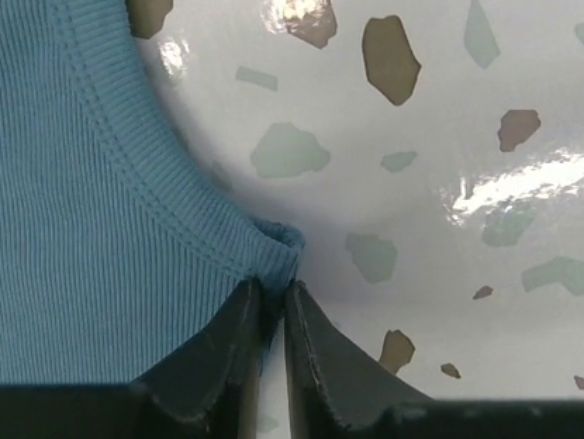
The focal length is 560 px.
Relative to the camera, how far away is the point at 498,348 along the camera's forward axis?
0.497 ft

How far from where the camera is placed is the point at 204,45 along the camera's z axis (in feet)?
0.449

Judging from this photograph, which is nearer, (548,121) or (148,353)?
(548,121)

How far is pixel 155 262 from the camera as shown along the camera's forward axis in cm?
15.5

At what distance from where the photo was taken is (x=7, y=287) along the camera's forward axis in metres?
0.166

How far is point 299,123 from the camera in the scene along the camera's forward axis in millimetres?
140

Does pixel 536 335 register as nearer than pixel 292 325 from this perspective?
No

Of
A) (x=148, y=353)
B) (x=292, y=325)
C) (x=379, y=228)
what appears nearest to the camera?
(x=292, y=325)

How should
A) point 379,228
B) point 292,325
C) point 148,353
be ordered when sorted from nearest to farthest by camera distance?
point 292,325, point 379,228, point 148,353

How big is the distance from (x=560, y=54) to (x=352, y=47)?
4.7cm

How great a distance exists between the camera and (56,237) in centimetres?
15.8

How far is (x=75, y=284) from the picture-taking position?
16.2cm

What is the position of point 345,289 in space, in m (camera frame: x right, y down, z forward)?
(0.015, 0.019, 0.153)

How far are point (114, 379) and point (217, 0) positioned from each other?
11.6 centimetres

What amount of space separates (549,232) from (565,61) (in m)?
0.041

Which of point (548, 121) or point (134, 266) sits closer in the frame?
point (548, 121)

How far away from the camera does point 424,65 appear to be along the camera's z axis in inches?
5.16

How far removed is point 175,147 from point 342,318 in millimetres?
66

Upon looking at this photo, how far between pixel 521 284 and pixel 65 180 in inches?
4.95

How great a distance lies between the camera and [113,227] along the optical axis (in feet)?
0.503

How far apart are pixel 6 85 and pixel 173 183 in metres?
0.052

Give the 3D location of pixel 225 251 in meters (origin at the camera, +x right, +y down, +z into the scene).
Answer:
(-0.018, 0.009, 0.148)

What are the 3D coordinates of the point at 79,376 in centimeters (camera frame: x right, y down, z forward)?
(-6.8, 5.0, 17.3)
